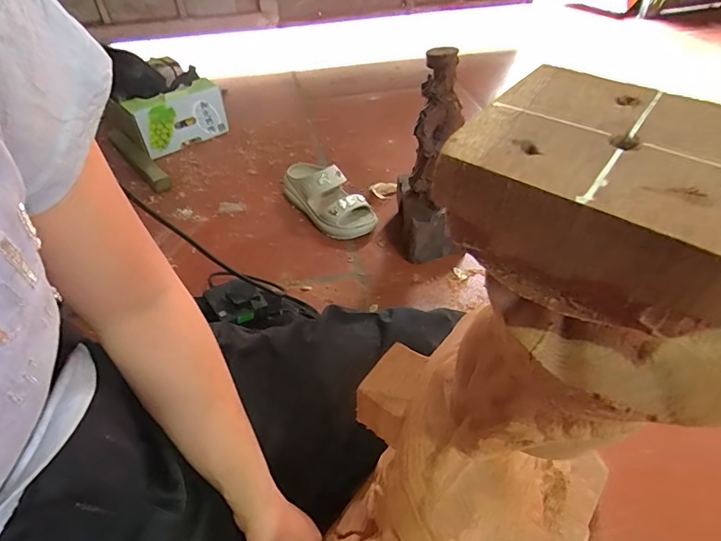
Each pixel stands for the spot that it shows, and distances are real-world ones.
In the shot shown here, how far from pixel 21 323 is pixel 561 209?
229 millimetres

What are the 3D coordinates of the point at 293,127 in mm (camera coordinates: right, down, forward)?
(-197, -422, 1305)

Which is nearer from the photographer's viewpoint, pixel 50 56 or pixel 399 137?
pixel 50 56

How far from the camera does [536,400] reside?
14.9 cm

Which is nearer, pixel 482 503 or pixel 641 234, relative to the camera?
pixel 641 234

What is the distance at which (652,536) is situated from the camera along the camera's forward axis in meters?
0.509

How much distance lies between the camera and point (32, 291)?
20.9cm

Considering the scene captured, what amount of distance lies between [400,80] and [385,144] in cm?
38.7

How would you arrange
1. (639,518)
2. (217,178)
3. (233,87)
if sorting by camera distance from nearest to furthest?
(639,518)
(217,178)
(233,87)

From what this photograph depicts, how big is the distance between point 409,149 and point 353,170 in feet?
0.504

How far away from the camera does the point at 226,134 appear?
1200 mm

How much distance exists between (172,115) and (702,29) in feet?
5.900

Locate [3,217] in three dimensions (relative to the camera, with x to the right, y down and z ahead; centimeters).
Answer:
(-14.9, -2.2, 18.5)

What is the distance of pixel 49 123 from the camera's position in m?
0.219

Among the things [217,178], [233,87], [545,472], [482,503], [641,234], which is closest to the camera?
[641,234]

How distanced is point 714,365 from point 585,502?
1.588 ft

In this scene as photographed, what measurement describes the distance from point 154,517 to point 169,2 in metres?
1.637

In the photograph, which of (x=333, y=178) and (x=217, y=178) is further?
(x=217, y=178)

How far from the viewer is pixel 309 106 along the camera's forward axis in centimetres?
137.3

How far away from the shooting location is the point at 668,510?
20.62 inches

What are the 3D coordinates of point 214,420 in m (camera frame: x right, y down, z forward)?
(-0.127, 0.130, 0.385)

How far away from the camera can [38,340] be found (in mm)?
220

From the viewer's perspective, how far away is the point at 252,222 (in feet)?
3.100
